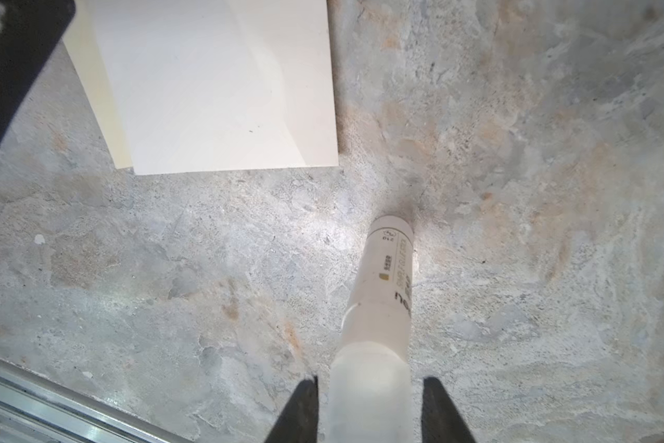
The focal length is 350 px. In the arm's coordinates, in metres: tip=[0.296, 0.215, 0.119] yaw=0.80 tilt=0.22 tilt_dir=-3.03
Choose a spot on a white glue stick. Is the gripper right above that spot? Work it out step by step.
White glue stick: pixel (381, 296)
Going straight down, the gripper lands at: (362, 380)
Offset right in the image ~ 0.002 m
Offset up in the image ~ 0.006 m
Image right, in the arm's axes = (cos(yaw), sin(yaw)) = (cos(0.80), sin(0.80)) = (0.697, 0.717)
Image up, in the arm's axes = (-sin(yaw), cos(yaw)) = (-0.717, 0.697)
Move = offset right * image right + offset up * image up = 0.002 * (0.697, 0.717) + 0.006 * (-0.717, 0.697) = (-0.003, 0.006) m
Goal = tip + move = (0.296, 0.215) + (-0.003, 0.006) = (0.293, 0.221) m
Distance to move = sqrt((-0.003)**2 + 0.006**2) = 0.007 m
Lined up (within 0.02 m)? 0.007 < 0.02, so yes
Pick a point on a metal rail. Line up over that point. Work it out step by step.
Metal rail: pixel (42, 408)
Going straight down, the gripper lands at: (362, 380)
Offset right in the image ~ -0.290 m
Offset up in the image ~ -0.173 m
Image right, in the arm's axes = (cos(yaw), sin(yaw)) = (cos(0.80), sin(0.80)) = (0.697, 0.717)
Image up, in the arm's axes = (-sin(yaw), cos(yaw)) = (-0.717, 0.697)
Move = offset right * image right + offset up * image up = -0.290 * (0.697, 0.717) + (-0.173) * (-0.717, 0.697) = (-0.078, -0.329) m
Goal = tip + move = (0.296, 0.215) + (-0.078, -0.329) = (0.218, -0.114) m
Distance to move = sqrt((-0.078)**2 + (-0.329)**2) = 0.338 m
Lined up already (within 0.02 m)? 0.338 >= 0.02, so no
